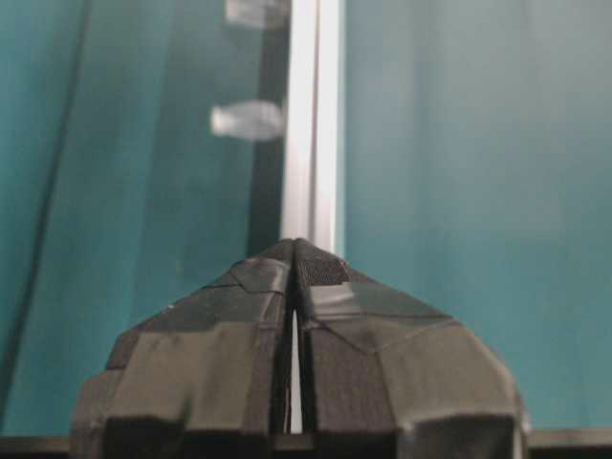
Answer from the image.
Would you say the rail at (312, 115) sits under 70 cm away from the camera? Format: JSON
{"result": true}
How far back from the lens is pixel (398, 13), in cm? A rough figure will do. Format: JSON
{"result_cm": 48}
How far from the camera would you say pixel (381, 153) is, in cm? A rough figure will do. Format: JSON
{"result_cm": 43}
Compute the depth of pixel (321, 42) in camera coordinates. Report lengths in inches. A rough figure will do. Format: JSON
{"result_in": 17}
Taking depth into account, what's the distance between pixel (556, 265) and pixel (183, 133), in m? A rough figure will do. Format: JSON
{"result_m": 0.27}
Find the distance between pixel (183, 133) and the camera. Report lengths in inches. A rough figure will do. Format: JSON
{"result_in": 17}
